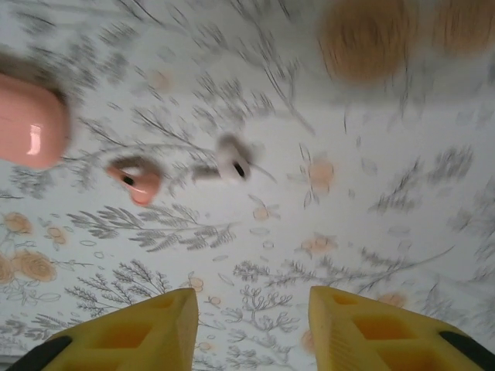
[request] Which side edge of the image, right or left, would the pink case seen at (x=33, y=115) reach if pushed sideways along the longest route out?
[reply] right
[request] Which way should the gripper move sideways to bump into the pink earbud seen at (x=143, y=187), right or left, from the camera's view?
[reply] left
